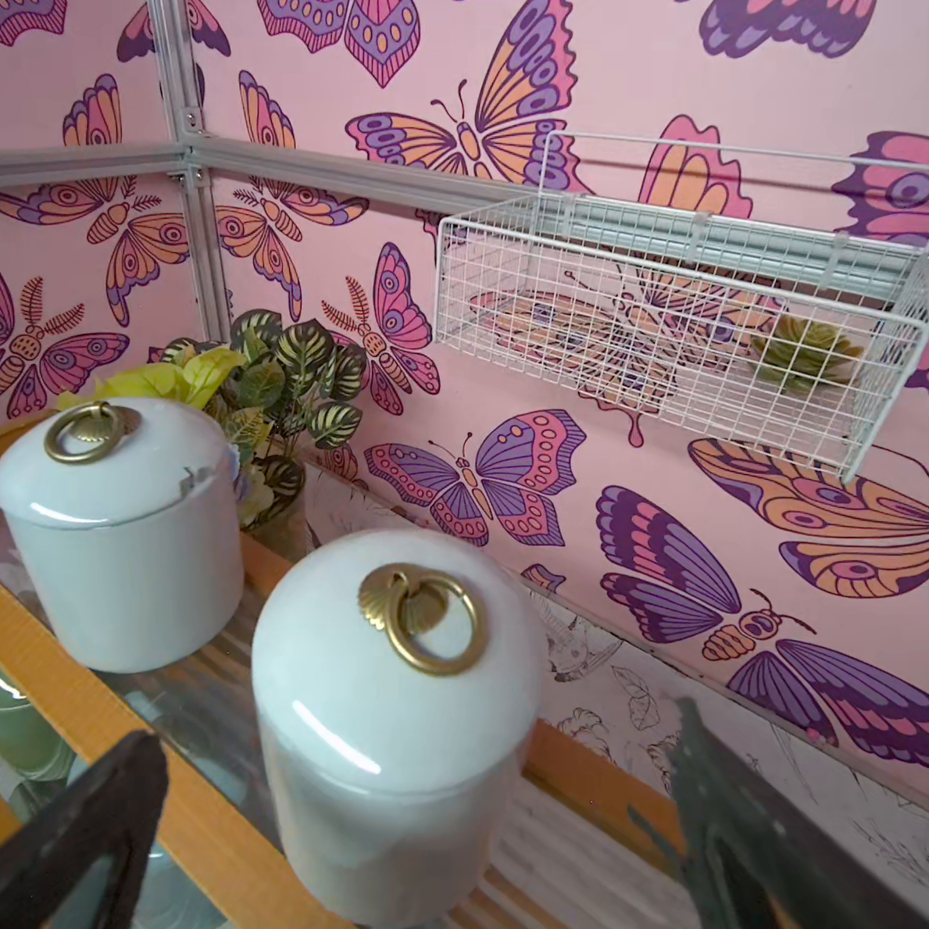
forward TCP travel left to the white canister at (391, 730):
12 millimeters
